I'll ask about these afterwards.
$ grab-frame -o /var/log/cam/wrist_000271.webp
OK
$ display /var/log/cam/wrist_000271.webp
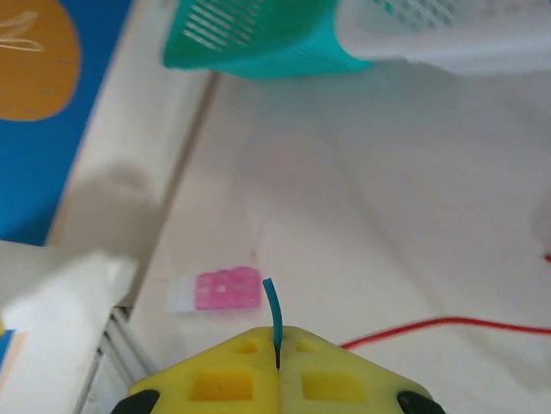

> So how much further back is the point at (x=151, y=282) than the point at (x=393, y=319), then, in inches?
10.1
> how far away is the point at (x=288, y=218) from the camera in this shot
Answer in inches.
15.3
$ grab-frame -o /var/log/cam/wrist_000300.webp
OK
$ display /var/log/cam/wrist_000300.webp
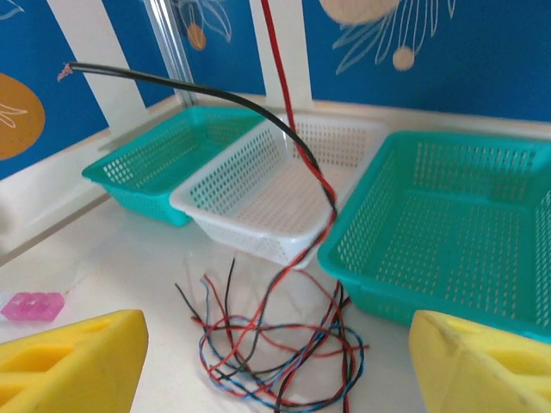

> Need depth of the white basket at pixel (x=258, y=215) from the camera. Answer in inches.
24.8
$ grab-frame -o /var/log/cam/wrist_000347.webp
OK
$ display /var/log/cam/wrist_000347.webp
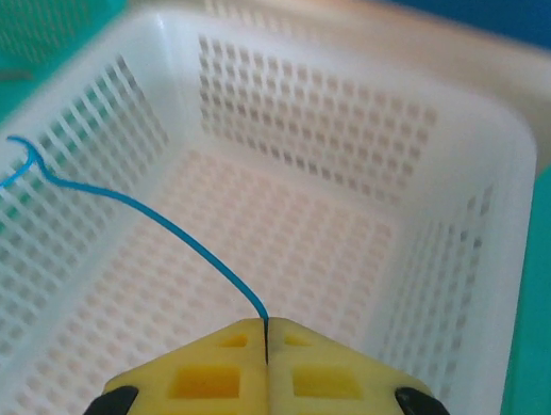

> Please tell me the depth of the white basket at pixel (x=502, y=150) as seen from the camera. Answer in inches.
8.6
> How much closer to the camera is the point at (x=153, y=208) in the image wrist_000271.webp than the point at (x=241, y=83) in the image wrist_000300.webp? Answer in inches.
8.0
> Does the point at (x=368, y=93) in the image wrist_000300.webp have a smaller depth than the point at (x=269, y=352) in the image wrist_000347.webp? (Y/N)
N
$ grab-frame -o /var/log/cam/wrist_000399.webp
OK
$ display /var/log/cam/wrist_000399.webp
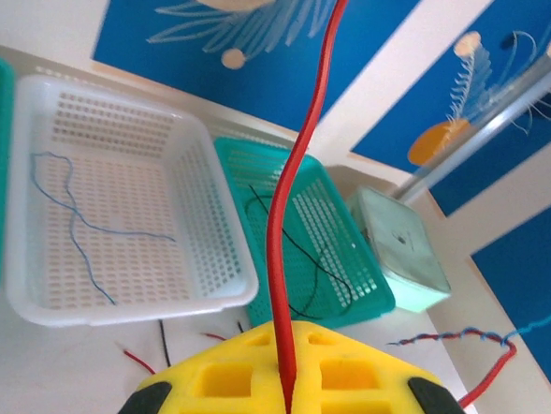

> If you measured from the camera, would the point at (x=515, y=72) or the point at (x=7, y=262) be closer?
point at (x=7, y=262)
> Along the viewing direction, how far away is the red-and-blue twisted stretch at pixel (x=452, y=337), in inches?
33.1
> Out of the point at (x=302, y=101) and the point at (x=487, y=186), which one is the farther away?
point at (x=487, y=186)
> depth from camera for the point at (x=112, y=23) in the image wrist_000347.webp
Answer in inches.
10.5
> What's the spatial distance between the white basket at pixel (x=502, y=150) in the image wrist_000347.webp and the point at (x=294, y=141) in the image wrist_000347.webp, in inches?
5.4
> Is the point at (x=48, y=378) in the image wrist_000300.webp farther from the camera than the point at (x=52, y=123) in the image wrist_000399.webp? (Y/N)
N
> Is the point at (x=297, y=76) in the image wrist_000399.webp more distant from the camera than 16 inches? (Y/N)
Y
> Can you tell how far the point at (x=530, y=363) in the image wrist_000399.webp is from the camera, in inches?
28.8
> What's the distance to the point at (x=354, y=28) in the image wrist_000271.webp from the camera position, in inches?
9.8
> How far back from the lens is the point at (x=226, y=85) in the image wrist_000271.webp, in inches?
21.2
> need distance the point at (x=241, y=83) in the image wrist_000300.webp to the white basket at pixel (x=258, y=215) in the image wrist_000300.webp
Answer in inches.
14.4
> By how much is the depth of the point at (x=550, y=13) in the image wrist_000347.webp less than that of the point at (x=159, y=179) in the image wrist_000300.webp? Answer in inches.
23.8
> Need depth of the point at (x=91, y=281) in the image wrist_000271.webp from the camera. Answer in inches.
22.6
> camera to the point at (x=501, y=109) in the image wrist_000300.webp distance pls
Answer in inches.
20.2
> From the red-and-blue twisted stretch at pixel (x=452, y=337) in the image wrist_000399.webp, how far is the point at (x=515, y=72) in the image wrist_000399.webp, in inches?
23.7
